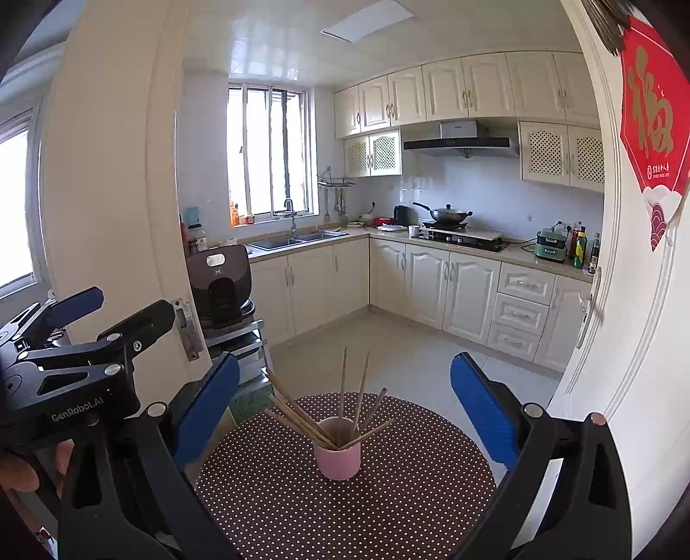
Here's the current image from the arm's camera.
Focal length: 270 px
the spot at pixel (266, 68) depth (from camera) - 1.64 meters
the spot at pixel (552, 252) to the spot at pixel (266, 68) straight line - 2.60 meters
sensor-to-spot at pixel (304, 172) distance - 2.50 meters
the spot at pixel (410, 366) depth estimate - 1.72 meters
